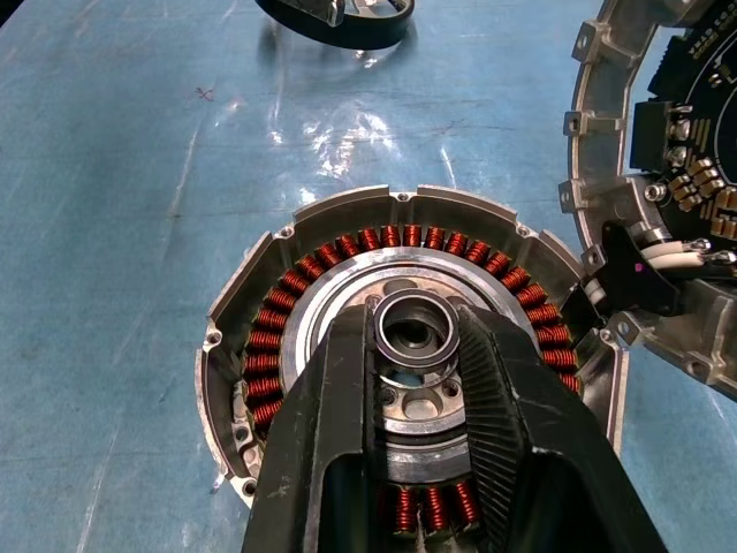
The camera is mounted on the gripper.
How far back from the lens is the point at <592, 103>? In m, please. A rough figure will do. 0.10 meters
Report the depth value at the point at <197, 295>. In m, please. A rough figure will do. 0.14 meters
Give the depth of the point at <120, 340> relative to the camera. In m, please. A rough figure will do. 0.13 meters
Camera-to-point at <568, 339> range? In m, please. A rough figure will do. 0.11 meters
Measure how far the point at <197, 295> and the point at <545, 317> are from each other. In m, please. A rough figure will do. 0.10 meters
